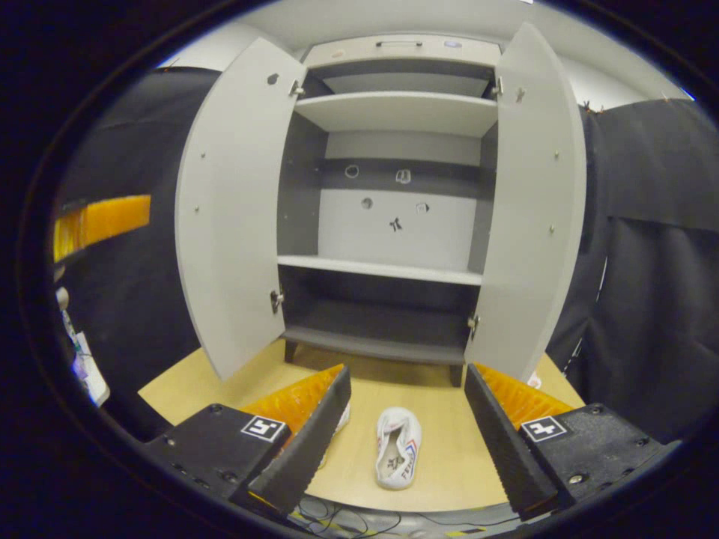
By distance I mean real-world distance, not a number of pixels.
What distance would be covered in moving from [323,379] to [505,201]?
0.39 m

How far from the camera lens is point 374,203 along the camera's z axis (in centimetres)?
71.8

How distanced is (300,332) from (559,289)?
22.16 inches

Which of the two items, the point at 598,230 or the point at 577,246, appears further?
the point at 598,230

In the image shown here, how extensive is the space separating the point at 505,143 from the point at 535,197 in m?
0.18

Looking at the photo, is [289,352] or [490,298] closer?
[490,298]

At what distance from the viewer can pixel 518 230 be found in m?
0.28

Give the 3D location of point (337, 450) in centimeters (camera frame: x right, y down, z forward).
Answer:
(-6.7, 39.2, 33.8)

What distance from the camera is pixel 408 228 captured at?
71.4cm

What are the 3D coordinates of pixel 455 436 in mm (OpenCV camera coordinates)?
(177, 394, 352)

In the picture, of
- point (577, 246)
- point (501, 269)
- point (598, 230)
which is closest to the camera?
point (577, 246)

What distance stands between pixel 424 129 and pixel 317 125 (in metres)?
0.32

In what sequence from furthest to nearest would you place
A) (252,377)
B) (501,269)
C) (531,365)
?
(252,377) → (501,269) → (531,365)

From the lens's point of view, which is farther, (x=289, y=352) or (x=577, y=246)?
(x=289, y=352)

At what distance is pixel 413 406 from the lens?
0.46m

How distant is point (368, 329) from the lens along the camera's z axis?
2.012 ft

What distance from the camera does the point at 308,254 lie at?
2.421 feet

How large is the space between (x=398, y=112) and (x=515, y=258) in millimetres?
502

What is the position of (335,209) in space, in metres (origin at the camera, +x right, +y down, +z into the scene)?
(-0.083, -0.216, 0.752)

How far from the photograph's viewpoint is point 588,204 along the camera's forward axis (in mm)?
663

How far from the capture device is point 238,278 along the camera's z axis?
1.367ft

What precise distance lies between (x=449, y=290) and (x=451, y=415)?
438 millimetres

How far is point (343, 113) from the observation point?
512 mm
